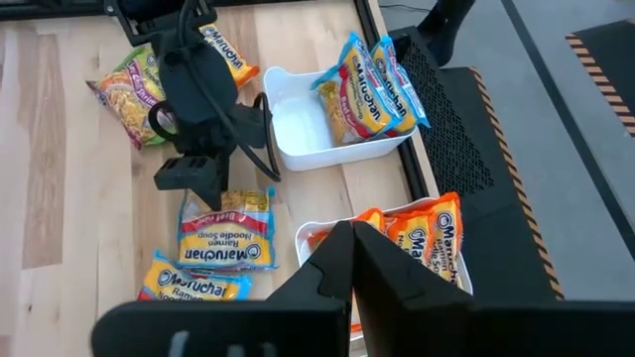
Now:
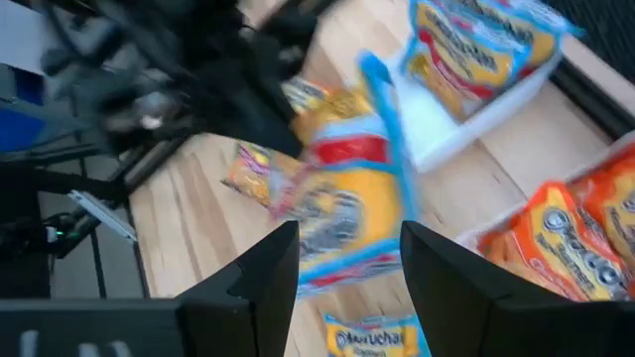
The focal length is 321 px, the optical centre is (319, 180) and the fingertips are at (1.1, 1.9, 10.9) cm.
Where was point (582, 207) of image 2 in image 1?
[386, 231]
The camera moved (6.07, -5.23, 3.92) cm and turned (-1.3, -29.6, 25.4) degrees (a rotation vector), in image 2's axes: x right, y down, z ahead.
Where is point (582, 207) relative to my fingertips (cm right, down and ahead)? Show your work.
Same point in image 1: (386, 231)
Lens distortion: small
With the camera's turn undone = (386, 231) rotated by (1.3, 29.6, -25.4) degrees = (616, 150)
Shift in y = 150 − 207 = -57 px
Pixels from centre = 150 − 180 = -30 px
Depth = (focal length × move down − pixels from centre × move ahead) / shift = (321 × (-5.23) − (-30) × 3.92) / (-57) = (-1678.83 − (-117.6)) / (-57) = -1561.23 / (-57) = 27.4 cm
Right of the camera ≈ 22.8 cm
Down from the camera ≈ 2.3 cm
From the fingertips = (right, down, depth) − fingertips = (22.8, 2.3, 27.4) − (1.1, 1.9, 10.9) = (21.7, 0.4, 16.5) cm
Would the fingertips close on that exact spot? no
